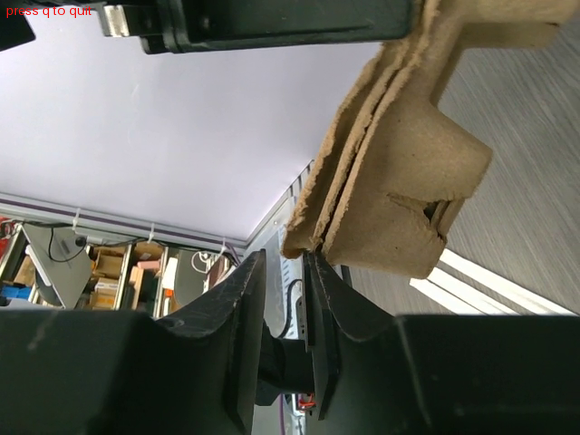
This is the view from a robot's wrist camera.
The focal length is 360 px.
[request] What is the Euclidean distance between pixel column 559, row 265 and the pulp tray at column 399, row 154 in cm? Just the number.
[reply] 17.2
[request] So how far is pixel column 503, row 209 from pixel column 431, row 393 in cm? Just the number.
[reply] 29.4
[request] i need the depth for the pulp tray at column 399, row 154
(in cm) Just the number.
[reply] 14.7
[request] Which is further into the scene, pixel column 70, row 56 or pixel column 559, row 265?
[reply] pixel column 70, row 56
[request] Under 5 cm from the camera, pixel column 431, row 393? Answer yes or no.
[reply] Yes.
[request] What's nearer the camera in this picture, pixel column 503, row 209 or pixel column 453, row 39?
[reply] pixel column 453, row 39
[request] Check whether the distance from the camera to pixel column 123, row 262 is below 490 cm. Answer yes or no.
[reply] Yes.
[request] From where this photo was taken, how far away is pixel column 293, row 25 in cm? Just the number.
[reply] 12.7
